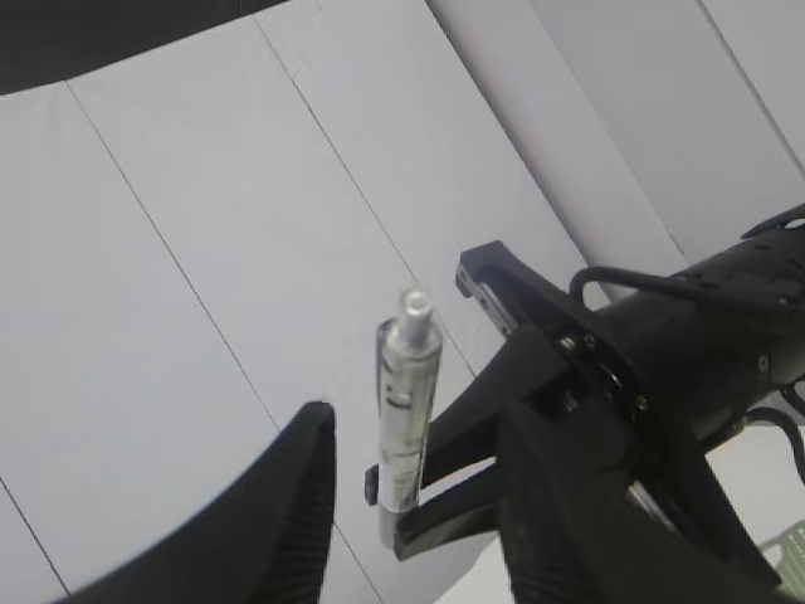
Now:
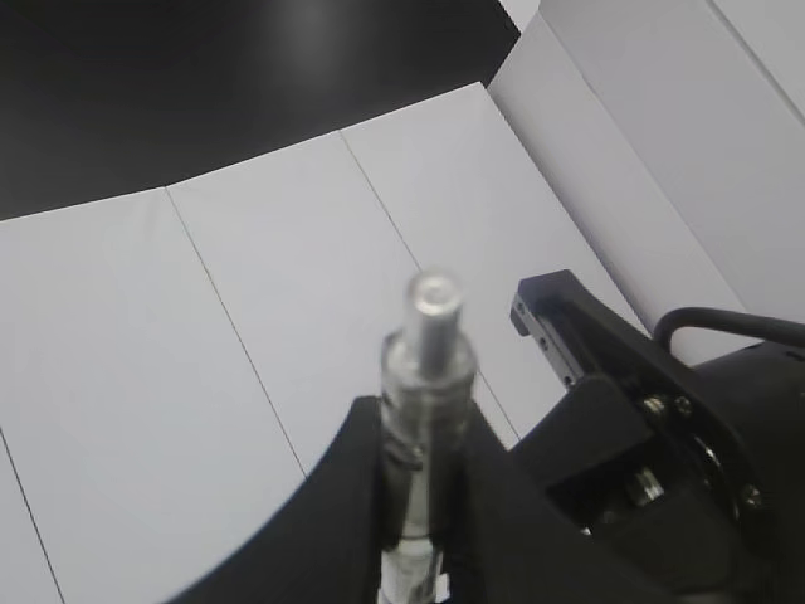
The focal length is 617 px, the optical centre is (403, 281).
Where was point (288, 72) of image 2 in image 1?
out of view
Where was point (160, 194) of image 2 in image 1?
[61, 90]
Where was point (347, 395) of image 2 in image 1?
[279, 295]
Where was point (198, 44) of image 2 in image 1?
out of view
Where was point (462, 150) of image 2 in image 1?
[383, 40]
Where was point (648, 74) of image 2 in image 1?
out of view
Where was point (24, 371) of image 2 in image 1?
out of view
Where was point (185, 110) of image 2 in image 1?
out of view
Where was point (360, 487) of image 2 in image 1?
on the gripper
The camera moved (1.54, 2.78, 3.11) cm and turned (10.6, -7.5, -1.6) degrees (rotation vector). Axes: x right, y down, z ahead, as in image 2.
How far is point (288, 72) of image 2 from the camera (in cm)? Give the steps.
Same point in image 1: out of view, so can't triangulate
Depth by eye ~ 133.7 cm
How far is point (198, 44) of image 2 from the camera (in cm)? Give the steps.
Same point in image 1: out of view, so can't triangulate
Depth by eye ~ 130.9 cm
